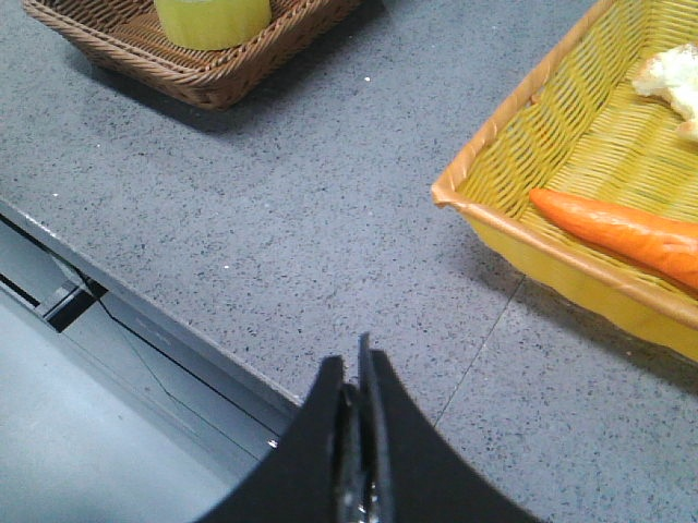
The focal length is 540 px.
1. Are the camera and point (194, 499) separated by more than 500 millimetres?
Yes.
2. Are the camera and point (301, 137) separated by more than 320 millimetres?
Yes.
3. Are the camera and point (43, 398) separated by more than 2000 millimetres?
No.
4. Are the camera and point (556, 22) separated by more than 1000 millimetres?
No.
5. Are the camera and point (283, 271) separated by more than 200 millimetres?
Yes.
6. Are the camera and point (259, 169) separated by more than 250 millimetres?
Yes.
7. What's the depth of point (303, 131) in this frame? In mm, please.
467 millimetres.
